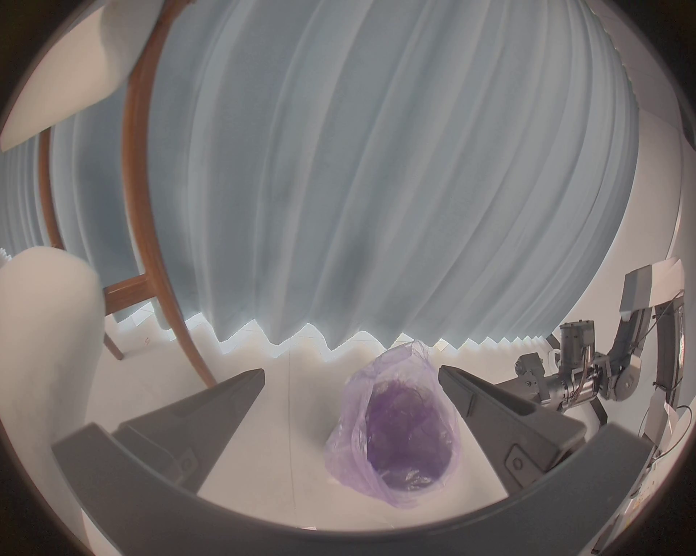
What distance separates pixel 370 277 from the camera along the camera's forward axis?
43.3 centimetres

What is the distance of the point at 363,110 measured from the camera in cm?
28.2

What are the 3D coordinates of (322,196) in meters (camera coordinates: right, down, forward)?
(-0.049, -0.160, 0.345)

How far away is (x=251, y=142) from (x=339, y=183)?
0.192 metres

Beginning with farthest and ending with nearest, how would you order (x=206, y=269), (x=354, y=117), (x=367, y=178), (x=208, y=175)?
(x=367, y=178), (x=206, y=269), (x=354, y=117), (x=208, y=175)

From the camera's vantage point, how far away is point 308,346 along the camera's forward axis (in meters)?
0.615

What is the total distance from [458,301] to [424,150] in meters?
0.530

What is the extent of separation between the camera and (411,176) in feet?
1.052

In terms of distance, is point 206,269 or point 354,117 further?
point 206,269

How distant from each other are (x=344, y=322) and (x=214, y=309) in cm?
34.8

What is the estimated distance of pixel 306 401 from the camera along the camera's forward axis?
459 mm

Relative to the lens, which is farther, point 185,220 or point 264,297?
point 264,297

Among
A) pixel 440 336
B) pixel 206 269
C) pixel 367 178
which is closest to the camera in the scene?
pixel 206 269

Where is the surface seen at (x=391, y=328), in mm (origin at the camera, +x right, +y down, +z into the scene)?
(156, 177, 640)

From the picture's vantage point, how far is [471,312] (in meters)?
0.701

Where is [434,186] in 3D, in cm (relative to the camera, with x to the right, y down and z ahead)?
(22.2, -23.2, 42.0)

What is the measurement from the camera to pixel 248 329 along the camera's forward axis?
0.586m

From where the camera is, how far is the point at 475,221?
0.406 meters

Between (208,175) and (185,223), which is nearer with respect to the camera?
(208,175)

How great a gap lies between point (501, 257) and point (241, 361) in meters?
0.886

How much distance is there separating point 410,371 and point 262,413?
0.385 meters

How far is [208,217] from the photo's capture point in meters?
0.286

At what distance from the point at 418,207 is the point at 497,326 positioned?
33.95 inches
